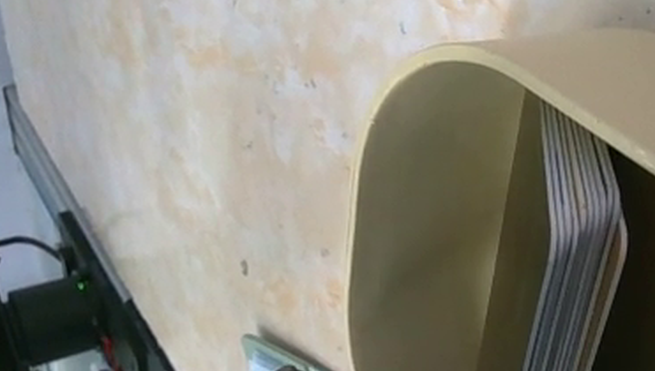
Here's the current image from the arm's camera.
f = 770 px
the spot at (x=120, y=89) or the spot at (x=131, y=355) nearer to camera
Looks like the spot at (x=120, y=89).

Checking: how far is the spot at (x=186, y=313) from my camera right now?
Looks like 18 inches.

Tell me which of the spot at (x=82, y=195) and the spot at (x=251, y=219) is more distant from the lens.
Probably the spot at (x=82, y=195).

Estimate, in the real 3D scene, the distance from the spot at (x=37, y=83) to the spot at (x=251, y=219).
Estimated: 17 inches.

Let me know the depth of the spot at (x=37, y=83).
About 27 inches from the camera.

